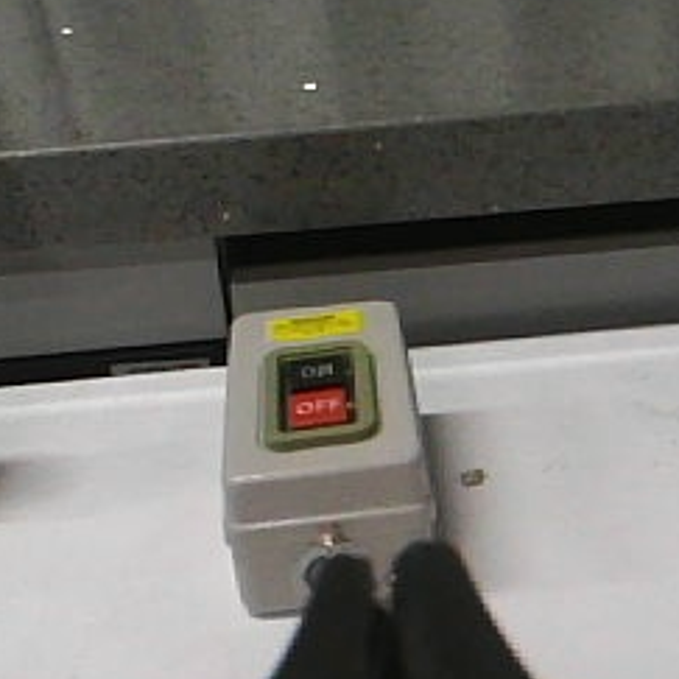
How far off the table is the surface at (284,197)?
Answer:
0.070m.
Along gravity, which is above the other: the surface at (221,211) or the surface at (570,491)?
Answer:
The surface at (221,211).
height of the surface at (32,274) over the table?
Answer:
0.045m.
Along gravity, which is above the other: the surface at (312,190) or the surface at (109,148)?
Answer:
The surface at (109,148).
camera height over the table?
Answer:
0.263m.
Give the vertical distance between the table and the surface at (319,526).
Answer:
0.032m.
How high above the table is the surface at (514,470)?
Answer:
0.000m.
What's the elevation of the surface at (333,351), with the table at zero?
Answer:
0.052m.
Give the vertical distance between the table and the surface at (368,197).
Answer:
0.067m.
